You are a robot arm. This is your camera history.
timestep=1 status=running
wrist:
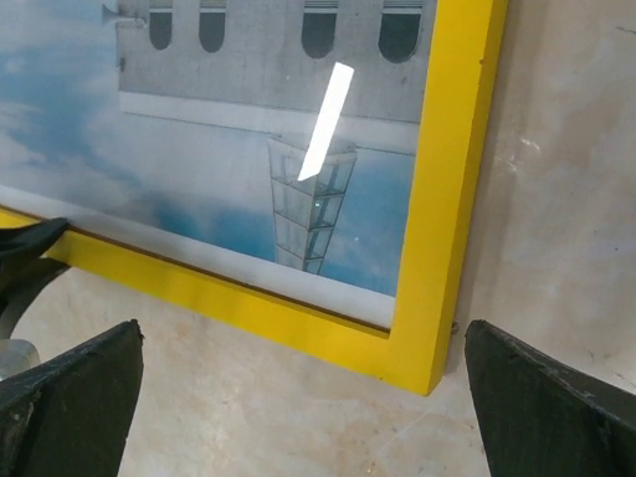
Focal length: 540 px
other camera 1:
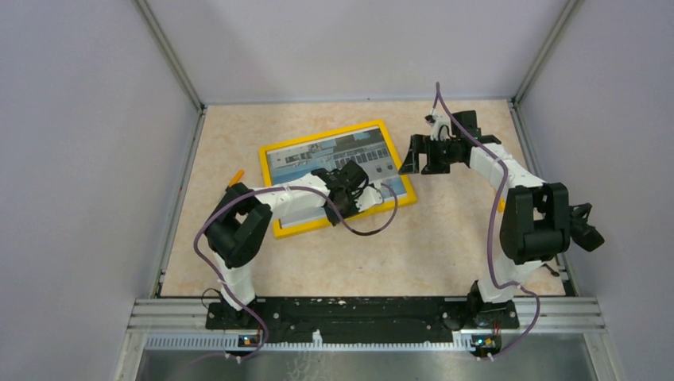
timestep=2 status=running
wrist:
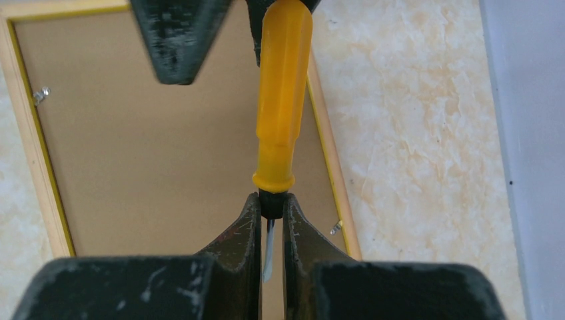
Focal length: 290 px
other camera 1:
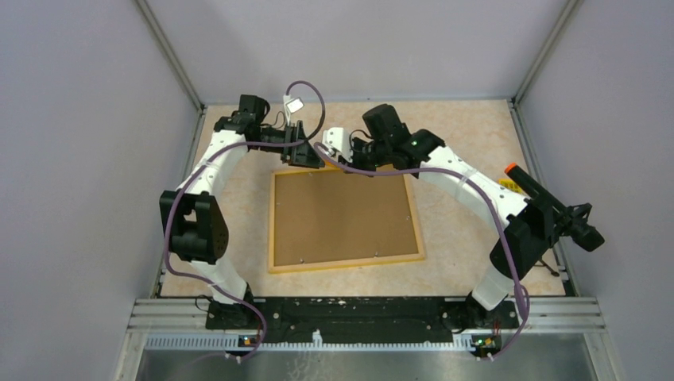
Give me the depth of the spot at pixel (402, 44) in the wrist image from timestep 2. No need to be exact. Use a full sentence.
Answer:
From the lens, the spot at pixel (402, 44) in the wrist image from timestep 2 is about 42 cm away.
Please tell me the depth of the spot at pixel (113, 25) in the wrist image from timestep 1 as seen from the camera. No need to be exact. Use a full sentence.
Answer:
Relative to the camera, the spot at pixel (113, 25) in the wrist image from timestep 1 sits at a depth of 30 cm.
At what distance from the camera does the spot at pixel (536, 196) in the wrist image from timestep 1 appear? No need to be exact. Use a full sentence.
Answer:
Looking through the camera, the spot at pixel (536, 196) in the wrist image from timestep 1 is about 20 cm away.
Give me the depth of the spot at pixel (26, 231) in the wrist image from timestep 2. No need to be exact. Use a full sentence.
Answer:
The image puts the spot at pixel (26, 231) in the wrist image from timestep 2 at a depth of 31 cm.
